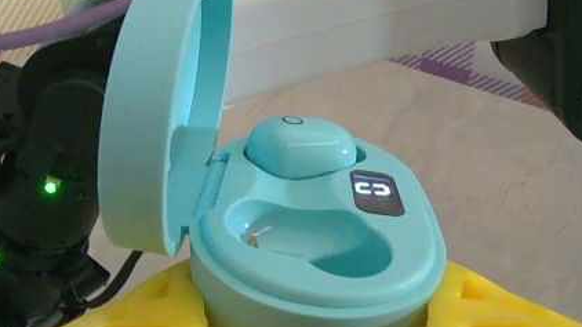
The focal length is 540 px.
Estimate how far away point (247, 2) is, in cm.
23.6
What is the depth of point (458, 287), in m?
0.076
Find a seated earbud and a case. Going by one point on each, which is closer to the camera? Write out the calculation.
Seated earbud: at (294, 144), depth ≈ 9.7 cm
Case: at (323, 294), depth ≈ 6.6 cm
Depths: 6.6 < 9.7
Closer to the camera: case
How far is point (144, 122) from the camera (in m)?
0.068
